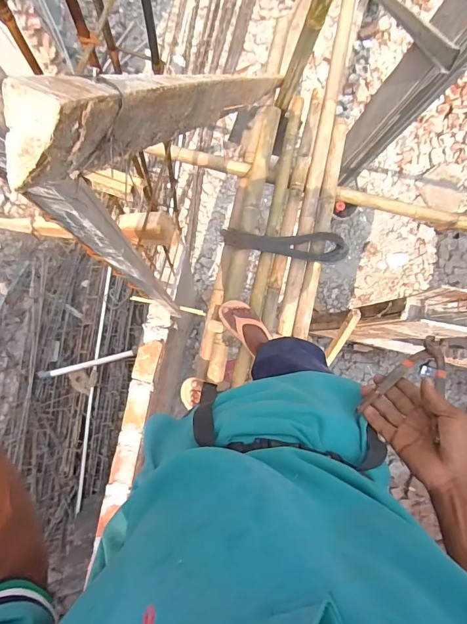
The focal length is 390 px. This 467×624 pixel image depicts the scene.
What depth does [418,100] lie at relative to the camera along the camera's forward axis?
175.9cm

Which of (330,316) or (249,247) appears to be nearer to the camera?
(249,247)

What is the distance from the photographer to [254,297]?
1.389 meters

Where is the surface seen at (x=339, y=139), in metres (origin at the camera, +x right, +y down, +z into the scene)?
(0.382, -0.621, 1.409)

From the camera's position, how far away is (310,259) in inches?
54.08

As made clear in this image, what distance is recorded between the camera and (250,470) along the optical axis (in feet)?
1.155

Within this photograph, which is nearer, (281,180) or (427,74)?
(281,180)

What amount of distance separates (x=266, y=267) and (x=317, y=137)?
50.4cm

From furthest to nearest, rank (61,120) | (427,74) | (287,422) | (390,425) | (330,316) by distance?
(330,316) > (427,74) > (390,425) > (287,422) > (61,120)

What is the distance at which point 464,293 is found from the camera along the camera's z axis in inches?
51.32

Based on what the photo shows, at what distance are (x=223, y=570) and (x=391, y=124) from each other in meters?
2.170

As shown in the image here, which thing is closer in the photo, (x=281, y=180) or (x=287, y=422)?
(x=287, y=422)

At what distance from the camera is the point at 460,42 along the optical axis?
1.436 m

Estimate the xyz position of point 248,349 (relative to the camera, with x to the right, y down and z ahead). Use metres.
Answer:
(0.052, 0.126, 1.306)

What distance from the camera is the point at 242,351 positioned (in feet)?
4.393

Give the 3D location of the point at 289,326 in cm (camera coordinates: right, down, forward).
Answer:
(19.9, 5.0, 138.6)

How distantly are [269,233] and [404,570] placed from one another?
1.206 meters

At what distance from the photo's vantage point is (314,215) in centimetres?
139.6

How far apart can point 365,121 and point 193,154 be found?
135.7 cm

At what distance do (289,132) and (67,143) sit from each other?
4.402 feet

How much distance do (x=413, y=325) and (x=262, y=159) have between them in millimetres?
913

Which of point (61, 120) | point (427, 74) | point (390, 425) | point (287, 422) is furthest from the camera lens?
point (427, 74)

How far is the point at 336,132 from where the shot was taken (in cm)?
140.7
